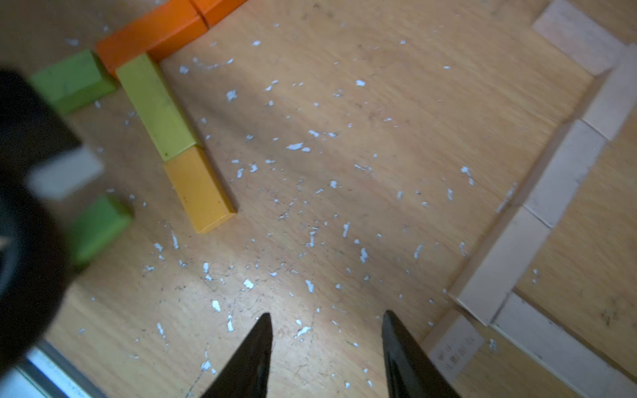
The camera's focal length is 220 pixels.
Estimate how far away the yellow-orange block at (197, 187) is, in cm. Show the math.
Actual size: about 6.2 cm
Endpoints: (180, 154), (218, 225)
Size in pixels = sqrt((218 - 180)^2 + (225 - 154)^2) = 81 px
Distance from the camera = focal length * actual size / size in pixels = 220 * 6.2 / 81 = 16.8 cm
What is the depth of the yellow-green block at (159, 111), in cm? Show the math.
Actual size: about 9.0 cm
Endpoints: (131, 60), (182, 151)
Size in pixels = sqrt((182 - 131)^2 + (151 - 60)^2) = 104 px
Distance from the camera = focal length * actual size / size in pixels = 220 * 9.0 / 104 = 19.0 cm
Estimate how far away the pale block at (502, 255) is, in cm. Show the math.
Actual size: about 8.9 cm
Endpoints: (467, 310), (531, 213)
Size in pixels = sqrt((531 - 467)^2 + (310 - 213)^2) = 116 px
Distance from the camera = focal length * actual size / size in pixels = 220 * 8.9 / 116 = 16.9 cm
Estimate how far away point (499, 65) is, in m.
0.21
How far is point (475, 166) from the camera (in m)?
0.20
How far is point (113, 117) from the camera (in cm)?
19.6
